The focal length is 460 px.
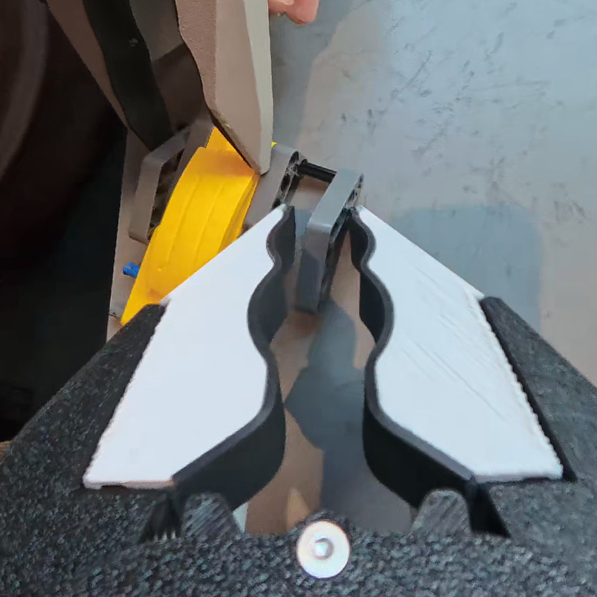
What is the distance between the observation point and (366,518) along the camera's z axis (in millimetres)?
141

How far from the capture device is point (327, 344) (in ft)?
0.49

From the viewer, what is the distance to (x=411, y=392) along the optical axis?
7.7cm

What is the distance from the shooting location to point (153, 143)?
16.3cm

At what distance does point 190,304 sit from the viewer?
0.10 metres

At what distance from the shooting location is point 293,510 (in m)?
0.15

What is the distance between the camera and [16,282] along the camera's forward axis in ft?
1.00

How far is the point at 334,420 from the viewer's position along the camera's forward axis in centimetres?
14.8

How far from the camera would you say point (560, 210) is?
132mm
